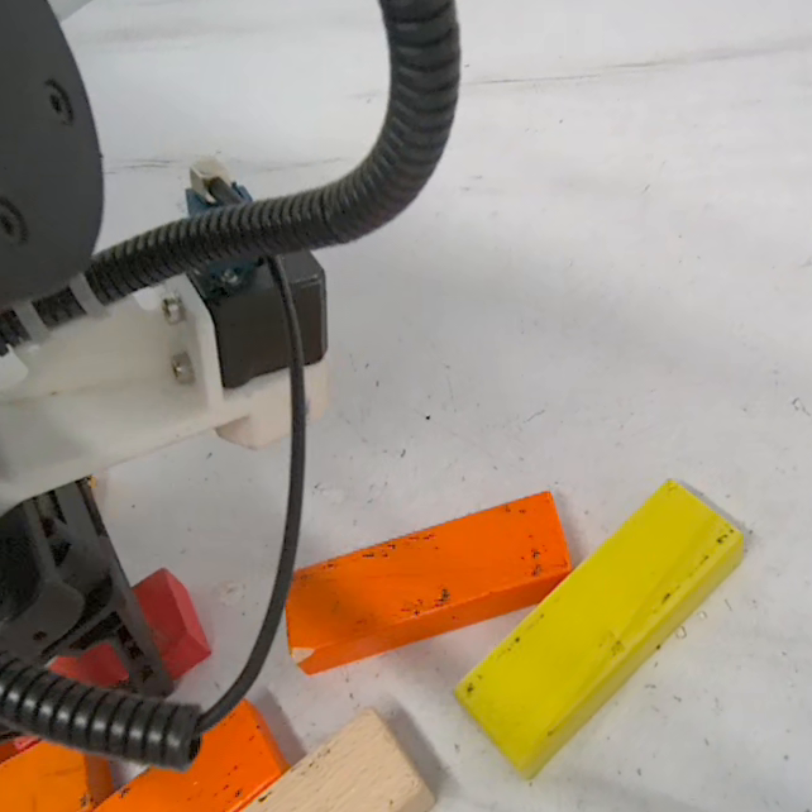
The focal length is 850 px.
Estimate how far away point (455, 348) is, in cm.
32.7
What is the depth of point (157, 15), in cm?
54.0
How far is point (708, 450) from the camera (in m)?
0.28
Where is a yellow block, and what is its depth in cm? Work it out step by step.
Pixel: (670, 554)
Opposite edges: (490, 736), (710, 507)
Size in pixels = sqrt((710 - 490)**2 + (736 - 507)**2) = 318 px
True size ~ 8.8 cm
Distance = focal length * true size / size in pixels = 850 * 8.8 / 318 = 23.5 cm
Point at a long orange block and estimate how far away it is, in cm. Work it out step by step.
Pixel: (468, 569)
Opposite edges: (409, 535), (440, 634)
Size in pixels = sqrt((440 - 409)**2 + (634 - 535)**2) = 104 px
True size ~ 3.1 cm
Distance = focal length * true size / size in pixels = 850 * 3.1 / 104 = 25.3 cm
